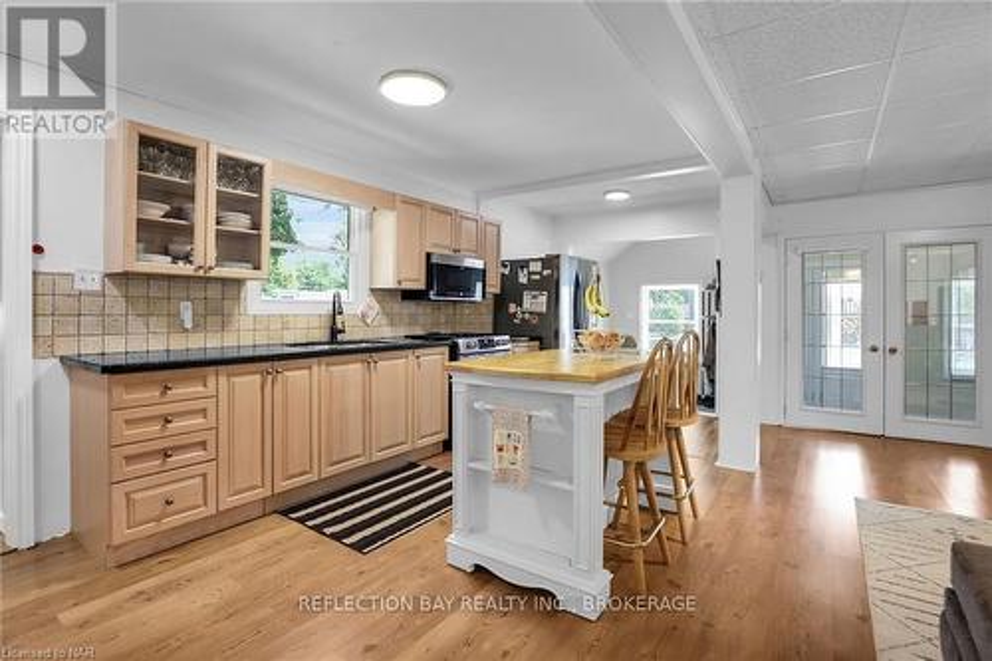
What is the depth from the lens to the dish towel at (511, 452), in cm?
215.6
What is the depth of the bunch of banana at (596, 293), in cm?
304.5
